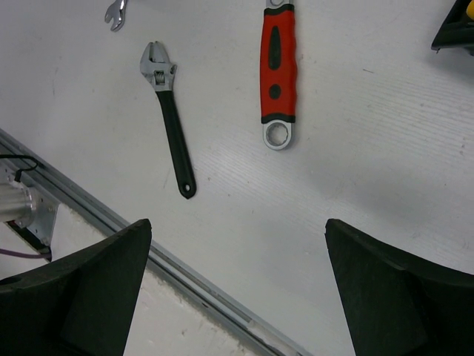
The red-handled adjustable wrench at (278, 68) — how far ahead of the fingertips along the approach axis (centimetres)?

17.5

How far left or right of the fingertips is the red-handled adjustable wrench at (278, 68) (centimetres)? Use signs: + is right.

3.9

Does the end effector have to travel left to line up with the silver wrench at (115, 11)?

Yes.

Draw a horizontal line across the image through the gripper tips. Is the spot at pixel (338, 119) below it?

No.

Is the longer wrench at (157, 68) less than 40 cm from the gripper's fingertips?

Yes.

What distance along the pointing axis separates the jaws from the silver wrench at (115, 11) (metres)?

0.338

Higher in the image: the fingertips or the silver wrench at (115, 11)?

The silver wrench at (115, 11).

